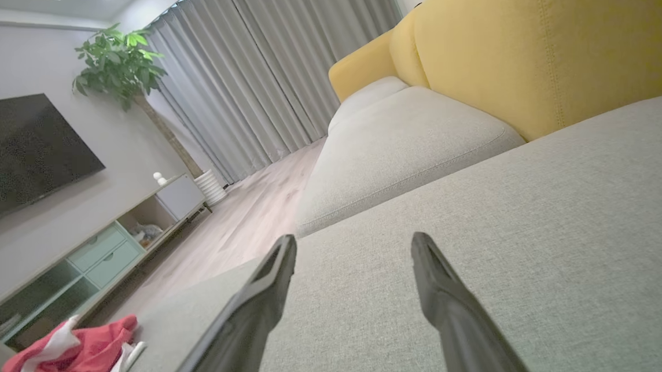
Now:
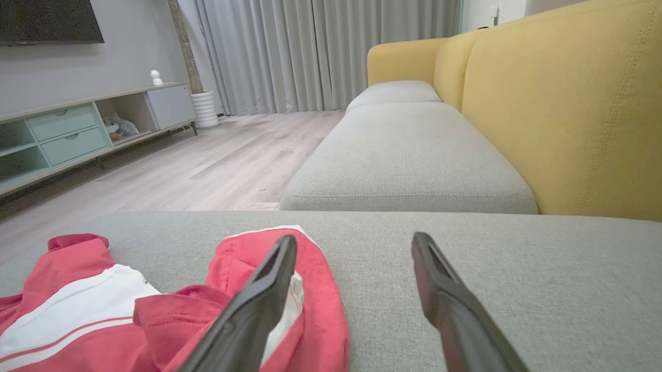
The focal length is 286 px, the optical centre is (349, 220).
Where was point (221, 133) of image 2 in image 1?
[232, 201]
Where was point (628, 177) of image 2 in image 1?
[590, 75]
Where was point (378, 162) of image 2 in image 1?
[363, 164]
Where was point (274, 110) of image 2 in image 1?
[269, 161]
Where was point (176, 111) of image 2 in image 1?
[186, 200]
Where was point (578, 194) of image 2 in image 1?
[553, 111]
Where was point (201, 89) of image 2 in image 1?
[200, 171]
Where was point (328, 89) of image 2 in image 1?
[308, 122]
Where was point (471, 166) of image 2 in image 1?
[447, 131]
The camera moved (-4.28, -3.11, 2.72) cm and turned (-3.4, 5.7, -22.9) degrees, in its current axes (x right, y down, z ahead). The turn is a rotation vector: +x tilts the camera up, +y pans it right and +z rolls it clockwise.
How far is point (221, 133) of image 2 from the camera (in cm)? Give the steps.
Same point in image 1: (232, 201)
Lens distortion: small
Without the rotation = (232, 201) rotated by (3.4, -5.7, 22.9) degrees = (218, 131)
Shift in x = 218 - 221 = -3 px, too small to triangulate
Depth by eye ≈ 292.3 cm
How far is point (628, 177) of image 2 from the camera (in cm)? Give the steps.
Same point in image 1: (590, 75)
Lens distortion: too large to triangulate
Depth by eye ≈ 44.5 cm
